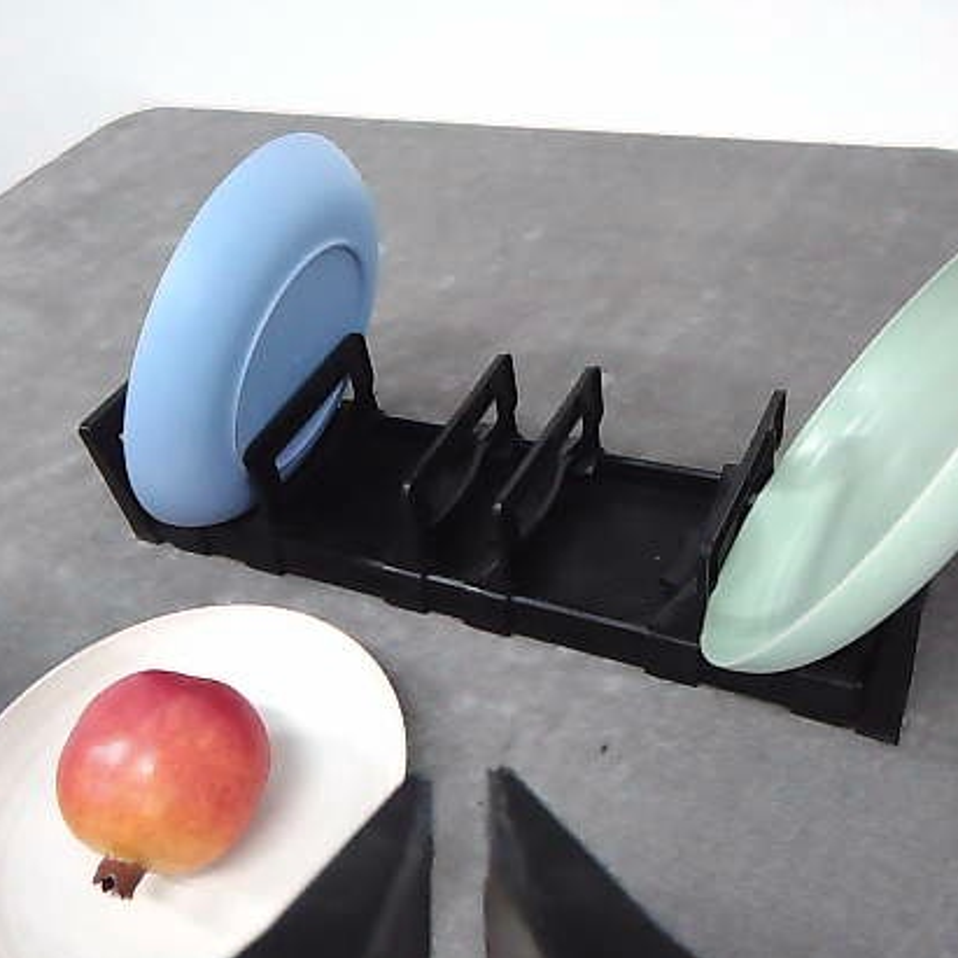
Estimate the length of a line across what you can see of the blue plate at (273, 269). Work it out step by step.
True size ≈ 18.4 cm
Opposite edges: (138, 495), (350, 163)
Size in pixels = sqrt((350 - 138)^2 + (495 - 163)^2) = 394 px
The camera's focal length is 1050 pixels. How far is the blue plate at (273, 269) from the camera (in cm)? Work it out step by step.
Depth = focal length * true size / size in pixels = 1050 * 18.4 / 394 = 49.0 cm
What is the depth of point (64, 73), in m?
1.10
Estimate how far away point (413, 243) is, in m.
0.77
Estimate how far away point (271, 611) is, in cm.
50.0
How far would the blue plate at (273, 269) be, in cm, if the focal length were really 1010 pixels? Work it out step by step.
Depth = focal length * true size / size in pixels = 1010 * 18.4 / 394 = 47.2 cm
